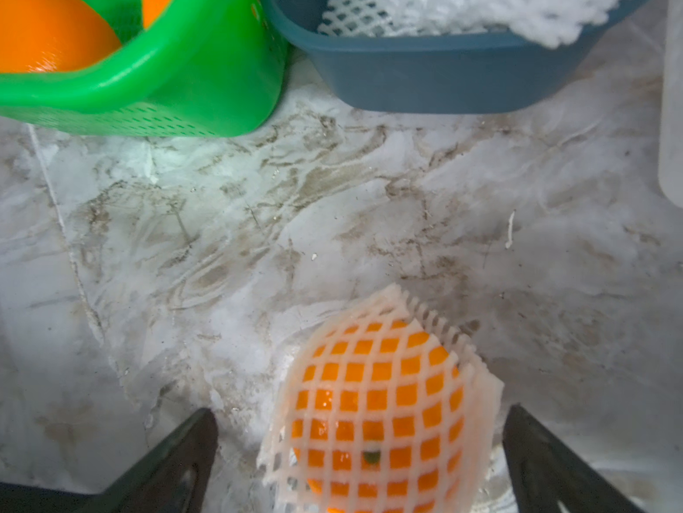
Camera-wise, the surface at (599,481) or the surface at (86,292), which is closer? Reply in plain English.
Depth-wise, of the surface at (599,481) and the surface at (86,292), the nearer is the surface at (599,481).
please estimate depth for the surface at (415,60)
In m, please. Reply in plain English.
From the lens, the surface at (415,60) is about 0.118 meters away.
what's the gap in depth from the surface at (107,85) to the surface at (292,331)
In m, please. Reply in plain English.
From the viewpoint, the surface at (292,331) is farther than the surface at (107,85) by approximately 0.074 meters.
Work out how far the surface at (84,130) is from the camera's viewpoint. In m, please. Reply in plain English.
Relative to the camera, the surface at (84,130) sits at a depth of 0.218 meters.
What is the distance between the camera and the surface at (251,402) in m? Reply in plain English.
The camera sees the surface at (251,402) at a depth of 0.183 meters.
